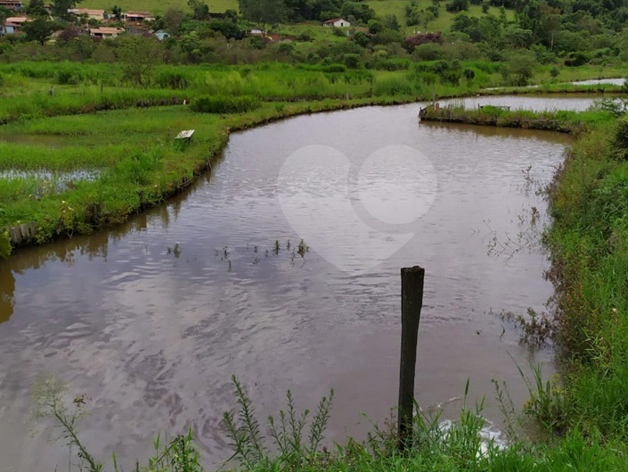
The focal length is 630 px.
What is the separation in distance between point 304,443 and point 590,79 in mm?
34436

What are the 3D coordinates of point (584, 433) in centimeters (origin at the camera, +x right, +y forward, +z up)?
(171, 389, -124)

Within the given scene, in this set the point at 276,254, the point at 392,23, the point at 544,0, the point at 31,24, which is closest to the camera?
the point at 276,254

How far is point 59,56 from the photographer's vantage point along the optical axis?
3147 cm

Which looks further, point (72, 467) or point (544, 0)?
point (544, 0)

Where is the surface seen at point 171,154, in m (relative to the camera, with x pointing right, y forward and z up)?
(-2.96, 13.25, 1.70)

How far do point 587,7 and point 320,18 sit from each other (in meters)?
28.2

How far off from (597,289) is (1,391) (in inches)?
200

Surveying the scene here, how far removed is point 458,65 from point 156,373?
101ft

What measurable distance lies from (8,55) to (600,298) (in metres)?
32.0

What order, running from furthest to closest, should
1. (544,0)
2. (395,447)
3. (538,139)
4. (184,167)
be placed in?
(544,0) → (538,139) → (184,167) → (395,447)

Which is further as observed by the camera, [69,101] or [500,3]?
[500,3]

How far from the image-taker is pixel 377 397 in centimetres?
498

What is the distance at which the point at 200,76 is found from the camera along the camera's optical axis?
24.6m

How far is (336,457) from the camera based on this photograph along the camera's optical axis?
3.88 metres

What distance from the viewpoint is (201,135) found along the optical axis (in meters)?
15.8

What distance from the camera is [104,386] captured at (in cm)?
517

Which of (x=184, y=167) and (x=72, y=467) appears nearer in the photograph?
(x=72, y=467)

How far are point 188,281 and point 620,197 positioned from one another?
5399 mm

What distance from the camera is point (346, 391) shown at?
5.08m

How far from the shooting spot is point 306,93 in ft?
81.3

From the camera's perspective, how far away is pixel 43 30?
37801 mm

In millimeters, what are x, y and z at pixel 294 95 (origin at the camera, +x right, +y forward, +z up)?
(-757, 24500, 5539)
